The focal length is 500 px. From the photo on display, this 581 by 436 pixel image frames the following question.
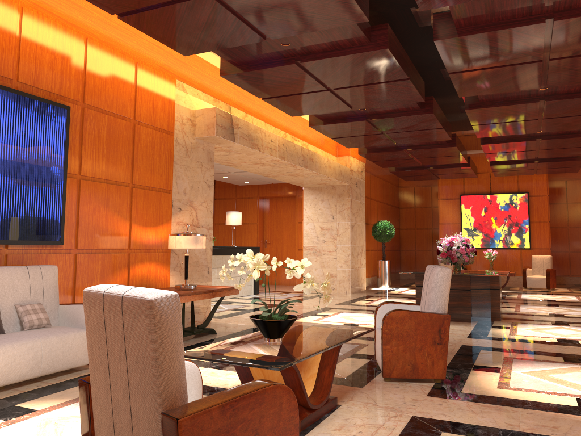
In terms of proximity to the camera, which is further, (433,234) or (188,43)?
(433,234)

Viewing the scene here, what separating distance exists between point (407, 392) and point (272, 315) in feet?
4.46

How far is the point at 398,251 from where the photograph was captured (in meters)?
18.8

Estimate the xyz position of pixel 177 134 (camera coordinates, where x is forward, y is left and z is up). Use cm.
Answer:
(709, 159, 90)

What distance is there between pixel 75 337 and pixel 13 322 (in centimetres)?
52

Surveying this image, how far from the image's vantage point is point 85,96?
5559 mm

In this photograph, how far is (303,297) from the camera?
1156 cm

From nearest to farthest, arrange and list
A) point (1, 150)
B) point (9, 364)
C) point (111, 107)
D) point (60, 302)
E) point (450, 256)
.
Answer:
point (9, 364)
point (1, 150)
point (60, 302)
point (111, 107)
point (450, 256)

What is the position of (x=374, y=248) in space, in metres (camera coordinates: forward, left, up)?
(15.87, -2.66, -1.61)

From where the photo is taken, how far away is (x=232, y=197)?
625 inches

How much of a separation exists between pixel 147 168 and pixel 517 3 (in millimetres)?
4541

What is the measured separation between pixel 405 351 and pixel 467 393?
0.55 meters

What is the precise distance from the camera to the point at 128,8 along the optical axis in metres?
4.58

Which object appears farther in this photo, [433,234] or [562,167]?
[433,234]

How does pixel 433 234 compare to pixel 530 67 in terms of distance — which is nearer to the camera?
pixel 530 67

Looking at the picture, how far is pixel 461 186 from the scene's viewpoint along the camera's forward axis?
16.2 metres

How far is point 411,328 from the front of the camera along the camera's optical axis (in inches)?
166

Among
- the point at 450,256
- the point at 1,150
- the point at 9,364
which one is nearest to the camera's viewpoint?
the point at 9,364

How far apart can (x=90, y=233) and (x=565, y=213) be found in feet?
52.6

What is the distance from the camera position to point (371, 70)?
6148 millimetres

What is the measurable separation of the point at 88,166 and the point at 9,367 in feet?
7.80

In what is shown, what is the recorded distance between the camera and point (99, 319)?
6.34 ft

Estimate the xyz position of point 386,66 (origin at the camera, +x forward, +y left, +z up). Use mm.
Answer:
(5994, -1147, 1570)
